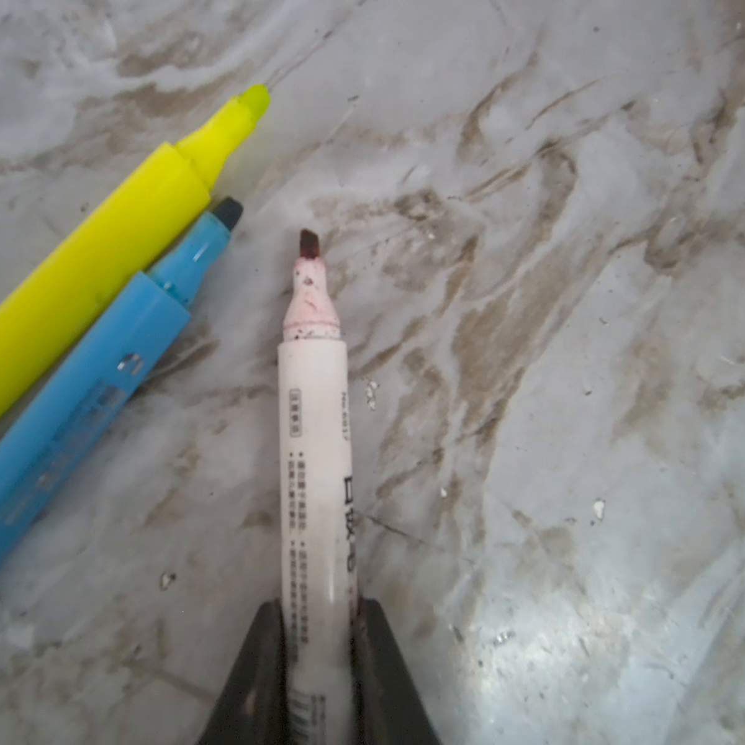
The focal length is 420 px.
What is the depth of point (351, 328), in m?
0.102
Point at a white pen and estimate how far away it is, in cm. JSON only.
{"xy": [315, 399], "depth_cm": 8.8}
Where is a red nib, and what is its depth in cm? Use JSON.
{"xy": [310, 246], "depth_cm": 9.7}
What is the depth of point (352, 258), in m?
0.104
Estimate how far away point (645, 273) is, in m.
0.102
